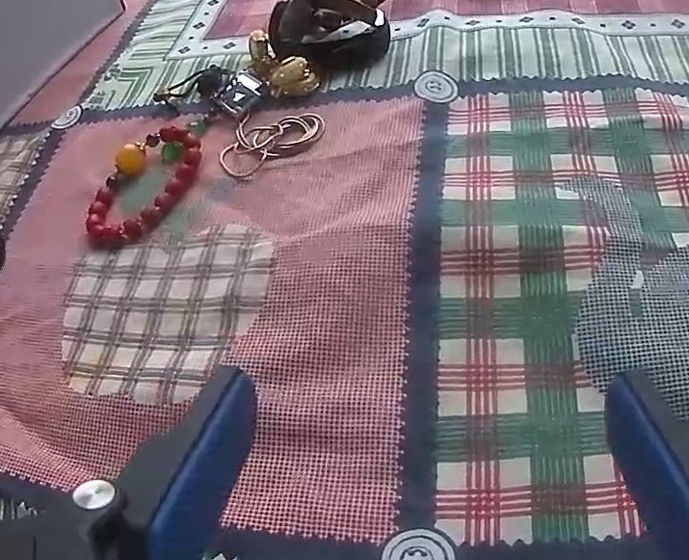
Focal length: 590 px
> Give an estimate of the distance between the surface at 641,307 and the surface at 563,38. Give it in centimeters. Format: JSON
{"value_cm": 18.4}
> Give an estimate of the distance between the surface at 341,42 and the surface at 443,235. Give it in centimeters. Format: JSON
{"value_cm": 14.8}
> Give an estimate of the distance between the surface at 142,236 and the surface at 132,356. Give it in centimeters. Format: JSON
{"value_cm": 6.8}
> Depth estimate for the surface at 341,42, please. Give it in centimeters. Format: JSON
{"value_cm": 32.2}
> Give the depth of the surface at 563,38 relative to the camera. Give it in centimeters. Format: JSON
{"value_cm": 30.9}
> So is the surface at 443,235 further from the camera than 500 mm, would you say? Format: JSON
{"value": false}
